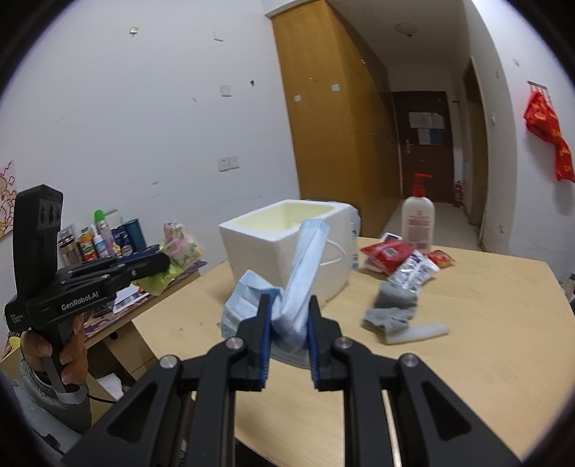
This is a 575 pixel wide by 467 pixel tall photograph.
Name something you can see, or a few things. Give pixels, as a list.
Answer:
- blue masks [288,287]

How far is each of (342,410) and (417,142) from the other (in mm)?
4149

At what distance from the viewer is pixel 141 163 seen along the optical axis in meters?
0.875

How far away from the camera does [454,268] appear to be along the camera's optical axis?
395 millimetres

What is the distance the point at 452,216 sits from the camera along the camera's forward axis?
2595mm

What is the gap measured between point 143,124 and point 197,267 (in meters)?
0.864

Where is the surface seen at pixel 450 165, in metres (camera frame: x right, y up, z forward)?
(2.818, 1.383, 2.882)

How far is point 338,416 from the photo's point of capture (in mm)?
189

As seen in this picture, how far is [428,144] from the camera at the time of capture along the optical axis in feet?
9.797

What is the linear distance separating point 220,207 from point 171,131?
1.872 ft

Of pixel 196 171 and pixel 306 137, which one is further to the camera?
pixel 306 137

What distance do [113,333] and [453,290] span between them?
0.799 metres

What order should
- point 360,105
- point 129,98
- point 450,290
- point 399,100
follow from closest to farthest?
point 450,290
point 129,98
point 360,105
point 399,100

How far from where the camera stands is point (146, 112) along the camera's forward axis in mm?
820

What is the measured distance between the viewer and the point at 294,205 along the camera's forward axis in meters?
0.458

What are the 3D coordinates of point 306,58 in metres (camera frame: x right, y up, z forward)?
(0.152, 1.582, 1.369)

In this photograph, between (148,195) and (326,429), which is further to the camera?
(148,195)

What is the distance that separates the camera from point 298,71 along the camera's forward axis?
4.833 ft
